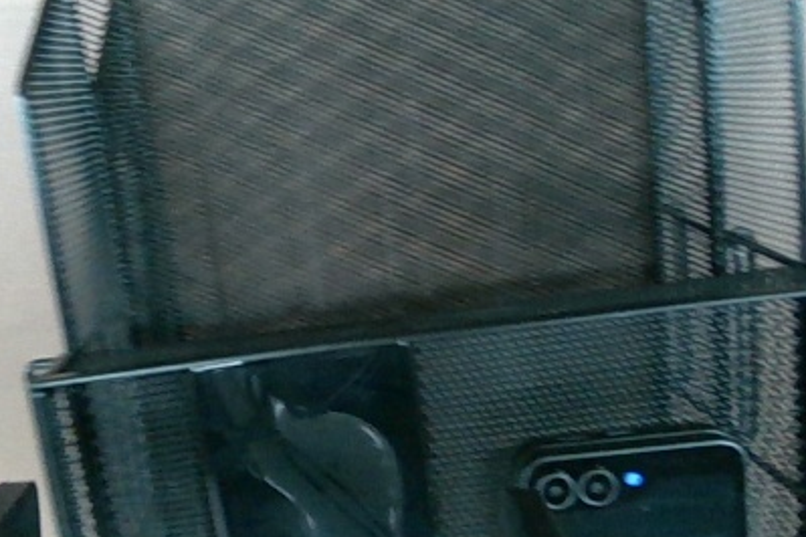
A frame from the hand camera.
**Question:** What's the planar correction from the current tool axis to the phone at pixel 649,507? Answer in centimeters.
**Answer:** right: 11; down: 4

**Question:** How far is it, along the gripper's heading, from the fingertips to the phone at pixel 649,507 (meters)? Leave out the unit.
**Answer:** 0.08

